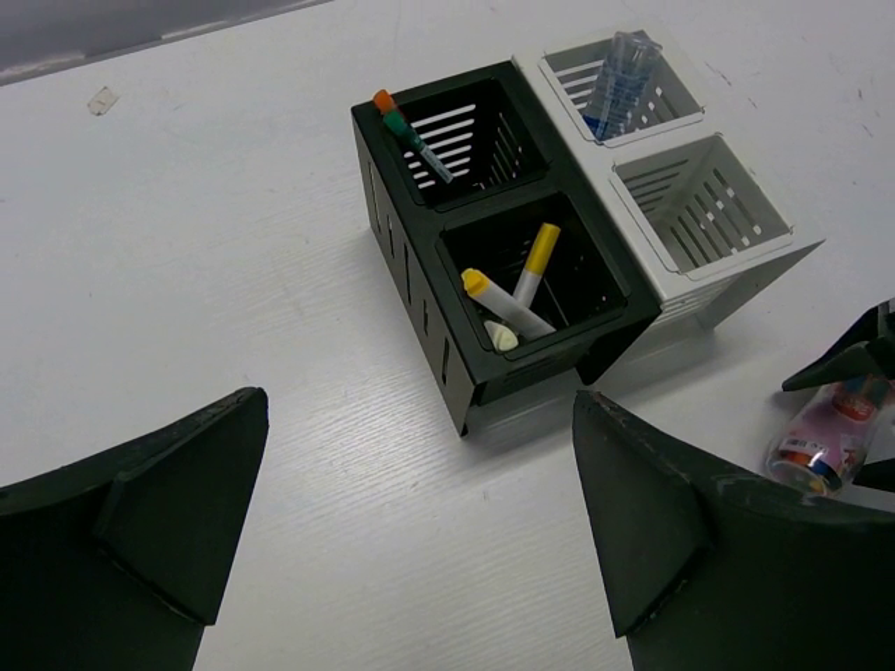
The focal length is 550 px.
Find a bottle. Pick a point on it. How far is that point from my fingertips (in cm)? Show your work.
Where the fingertips would meet: at (417, 402), depth ≈ 14.9 cm
Bottle: at (625, 70), depth ≈ 34.5 cm
Ahead = object depth - fingertip depth = 34.5 - 14.9 = 19.6 cm
Right of the fingertips ≈ 12.5 cm
Down from the fingertips ≈ -18.8 cm
Total distance = √(ahead² + right² + down²) = √(19.6² + 12.5² + (-18.8)²) = 29.9 cm
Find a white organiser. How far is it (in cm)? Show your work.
Location: (697, 210)
Edge pixels: (559, 45), (749, 298)
Size in pixels = √((749 - 559)² + (298 - 45)²) = 316 px
True size ≈ 20.9 cm
Distance = focal length · true size / size in pixels = 550 · 20.9 / 316 = 36.4 cm
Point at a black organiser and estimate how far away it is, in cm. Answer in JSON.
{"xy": [480, 119], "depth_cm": 36.3}
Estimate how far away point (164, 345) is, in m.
0.407
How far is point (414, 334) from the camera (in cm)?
41.5
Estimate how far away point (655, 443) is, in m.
0.102
